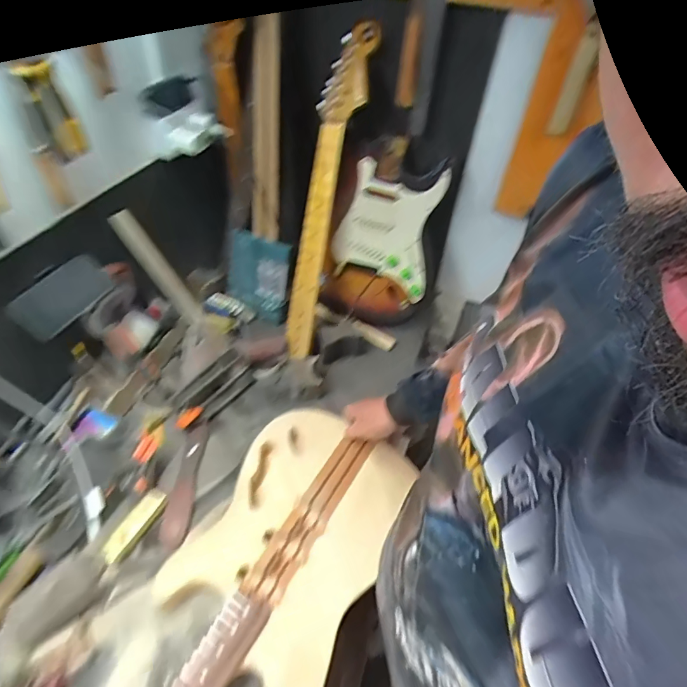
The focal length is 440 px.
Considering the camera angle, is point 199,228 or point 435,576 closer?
point 435,576

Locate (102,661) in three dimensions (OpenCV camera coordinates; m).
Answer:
(-0.316, 0.417, 0.571)

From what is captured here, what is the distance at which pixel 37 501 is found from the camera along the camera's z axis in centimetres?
63.0

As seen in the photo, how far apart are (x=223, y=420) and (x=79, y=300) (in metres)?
0.328

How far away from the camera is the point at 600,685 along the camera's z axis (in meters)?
0.176

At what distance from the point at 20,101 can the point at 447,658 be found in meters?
0.710

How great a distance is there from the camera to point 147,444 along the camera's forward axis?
2.383ft

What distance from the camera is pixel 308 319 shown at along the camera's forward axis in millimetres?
918

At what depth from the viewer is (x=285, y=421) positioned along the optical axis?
798 mm

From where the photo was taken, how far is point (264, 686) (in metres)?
0.561

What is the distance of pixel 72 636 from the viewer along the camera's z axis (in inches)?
22.63

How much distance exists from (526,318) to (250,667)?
56.4 centimetres

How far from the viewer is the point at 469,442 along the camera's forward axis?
0.312 metres

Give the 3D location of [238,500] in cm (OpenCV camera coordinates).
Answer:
(-17.1, 25.5, 70.8)

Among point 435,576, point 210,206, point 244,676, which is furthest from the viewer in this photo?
point 210,206

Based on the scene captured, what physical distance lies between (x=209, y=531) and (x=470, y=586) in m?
0.492

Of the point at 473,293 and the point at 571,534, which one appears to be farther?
the point at 473,293

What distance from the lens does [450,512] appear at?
1.071 ft

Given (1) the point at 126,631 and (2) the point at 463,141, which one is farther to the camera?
(2) the point at 463,141

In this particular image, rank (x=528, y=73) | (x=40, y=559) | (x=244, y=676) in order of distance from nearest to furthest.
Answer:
(x=244, y=676), (x=40, y=559), (x=528, y=73)

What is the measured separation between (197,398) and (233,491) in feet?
0.633

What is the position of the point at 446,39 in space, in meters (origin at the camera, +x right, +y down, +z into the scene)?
(0.184, -0.544, 0.778)

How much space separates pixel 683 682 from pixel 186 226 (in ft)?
3.887
